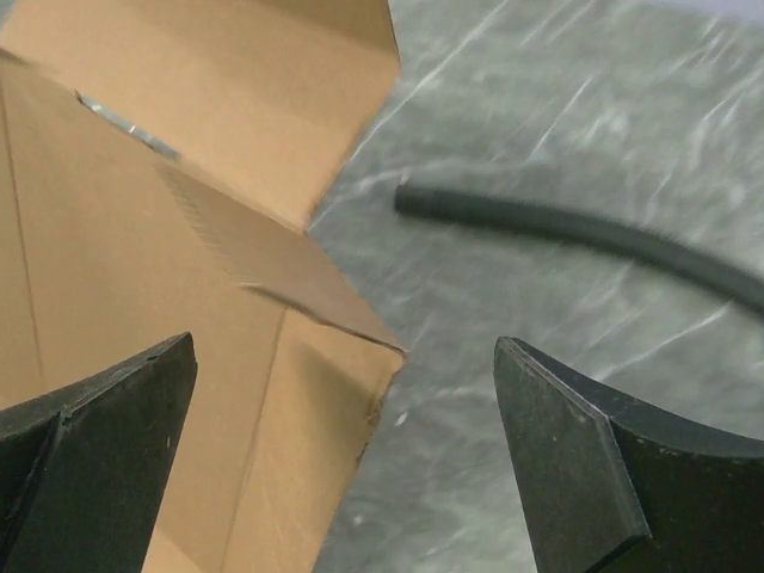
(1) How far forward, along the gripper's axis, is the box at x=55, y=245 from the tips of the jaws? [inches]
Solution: 4 in.
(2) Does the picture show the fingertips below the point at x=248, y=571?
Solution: No.
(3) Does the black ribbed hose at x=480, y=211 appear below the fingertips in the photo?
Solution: No.
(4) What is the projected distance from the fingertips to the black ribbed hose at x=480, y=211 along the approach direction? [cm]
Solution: 20 cm.
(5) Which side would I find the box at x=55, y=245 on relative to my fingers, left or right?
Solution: Left.
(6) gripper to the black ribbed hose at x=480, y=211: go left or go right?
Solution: Right.
